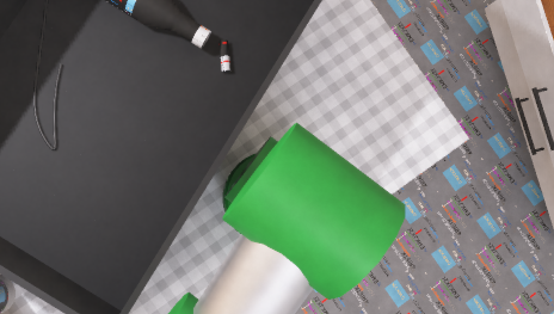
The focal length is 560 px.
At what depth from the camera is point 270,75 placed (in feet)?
2.257

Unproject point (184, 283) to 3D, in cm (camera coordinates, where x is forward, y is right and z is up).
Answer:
(83.8, -14.2, -19.4)

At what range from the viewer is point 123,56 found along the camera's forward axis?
2.866ft

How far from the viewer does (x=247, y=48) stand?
91.8 centimetres

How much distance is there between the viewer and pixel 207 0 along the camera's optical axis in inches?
36.09

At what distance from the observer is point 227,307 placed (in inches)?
19.28

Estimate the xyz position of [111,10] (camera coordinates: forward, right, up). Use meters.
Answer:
(0.882, -0.263, 0.233)

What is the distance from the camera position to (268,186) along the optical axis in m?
0.446

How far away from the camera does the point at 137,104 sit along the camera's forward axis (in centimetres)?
86.6

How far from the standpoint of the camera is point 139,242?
0.831m

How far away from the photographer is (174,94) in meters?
0.880
